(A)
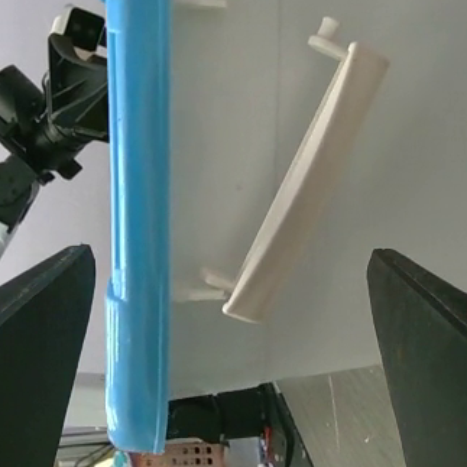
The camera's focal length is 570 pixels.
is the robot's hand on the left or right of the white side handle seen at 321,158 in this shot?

left

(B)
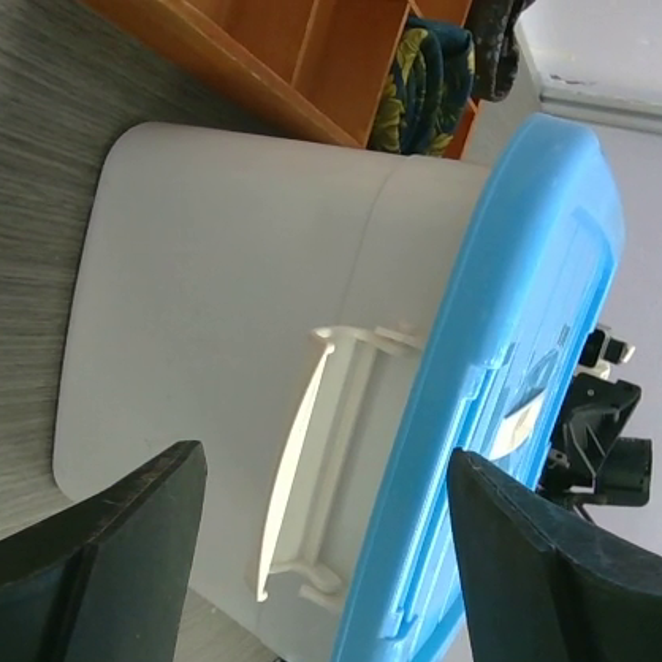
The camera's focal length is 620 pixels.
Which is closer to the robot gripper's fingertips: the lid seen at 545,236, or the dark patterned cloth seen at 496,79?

lid

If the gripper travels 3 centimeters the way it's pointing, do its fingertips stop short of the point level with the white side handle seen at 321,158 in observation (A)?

No.

